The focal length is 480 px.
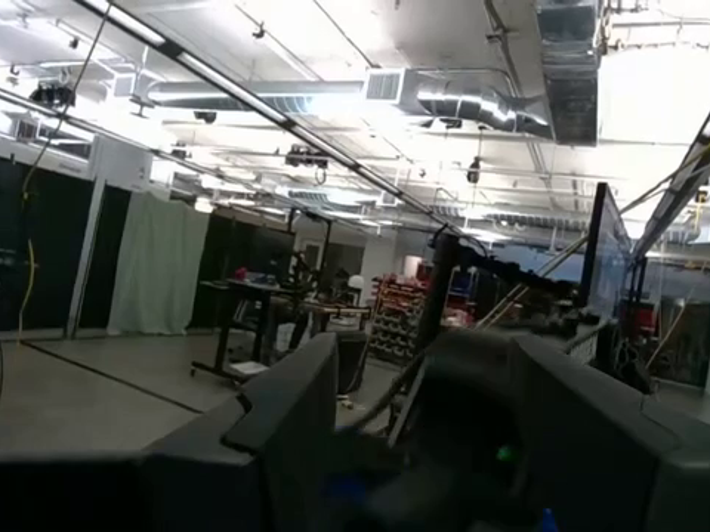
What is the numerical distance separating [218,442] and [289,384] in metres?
0.019

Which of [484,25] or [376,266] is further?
[376,266]

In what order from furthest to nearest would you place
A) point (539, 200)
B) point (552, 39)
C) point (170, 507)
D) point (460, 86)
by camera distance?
point (539, 200) → point (460, 86) → point (552, 39) → point (170, 507)

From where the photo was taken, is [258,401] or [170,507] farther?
[258,401]

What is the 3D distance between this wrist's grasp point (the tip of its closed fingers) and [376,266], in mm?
5097

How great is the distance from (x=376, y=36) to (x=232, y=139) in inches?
94.03

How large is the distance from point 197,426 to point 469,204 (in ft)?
17.078

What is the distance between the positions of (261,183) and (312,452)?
5484mm

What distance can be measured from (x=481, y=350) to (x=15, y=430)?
3.102 m

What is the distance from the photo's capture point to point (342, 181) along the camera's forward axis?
5.217 m

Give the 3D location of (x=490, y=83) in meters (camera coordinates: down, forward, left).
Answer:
(-1.334, 3.447, -0.989)

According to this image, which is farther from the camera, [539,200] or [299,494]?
[539,200]

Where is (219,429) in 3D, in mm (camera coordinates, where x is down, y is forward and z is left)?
(22, 64, 18)

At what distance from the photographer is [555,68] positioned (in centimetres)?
259.9

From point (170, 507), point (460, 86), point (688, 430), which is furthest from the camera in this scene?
point (460, 86)

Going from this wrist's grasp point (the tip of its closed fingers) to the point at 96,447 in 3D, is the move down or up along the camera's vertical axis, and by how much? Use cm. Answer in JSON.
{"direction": "down", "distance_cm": 93.2}

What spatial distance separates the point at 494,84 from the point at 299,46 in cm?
147.8

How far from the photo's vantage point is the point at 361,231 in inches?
206.78

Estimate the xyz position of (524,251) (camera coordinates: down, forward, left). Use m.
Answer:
(-0.150, 5.019, -1.809)

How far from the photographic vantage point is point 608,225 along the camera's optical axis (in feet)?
2.921

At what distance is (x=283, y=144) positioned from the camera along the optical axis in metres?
5.155

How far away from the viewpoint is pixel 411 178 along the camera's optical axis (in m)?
5.119

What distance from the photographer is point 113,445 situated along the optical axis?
8.554ft

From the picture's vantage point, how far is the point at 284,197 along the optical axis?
17.650 feet

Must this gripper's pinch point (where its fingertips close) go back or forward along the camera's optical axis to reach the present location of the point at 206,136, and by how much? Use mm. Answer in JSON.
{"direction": "forward", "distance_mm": 5060}

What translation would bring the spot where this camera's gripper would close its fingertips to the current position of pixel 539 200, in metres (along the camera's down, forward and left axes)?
(-0.708, 4.797, -1.909)

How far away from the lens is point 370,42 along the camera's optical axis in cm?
336.5
